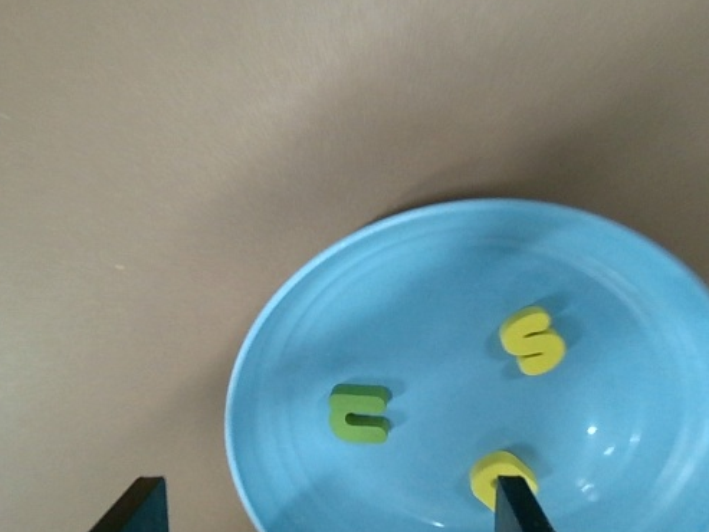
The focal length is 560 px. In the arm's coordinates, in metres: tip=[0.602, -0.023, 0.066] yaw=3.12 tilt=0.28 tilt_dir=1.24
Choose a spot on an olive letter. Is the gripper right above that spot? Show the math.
Olive letter: pixel (361, 411)
Spot straight below the gripper: (356, 375)
Error right in the image ≈ 0.001 m
Error up in the image ≈ -0.018 m
Image right, in the arm's axes = (cos(yaw), sin(yaw)) = (cos(3.12), sin(3.12)) = (-1.000, 0.022)
Image up, in the arm's axes = (-sin(yaw), cos(yaw)) = (-0.022, -1.000)
Move = error right × image right + error up × image up = 0.001 × (-1.000, 0.022) + (-0.018) × (-0.022, -1.000) = (-0.001, 0.018) m
New position = tip + move = (0.602, -0.023) + (-0.001, 0.018) = (0.601, -0.005) m
Length of the move = √((-0.001)² + 0.018²) = 0.018 m
Lined up (within 0.02 m)? 0.018 < 0.02, so yes
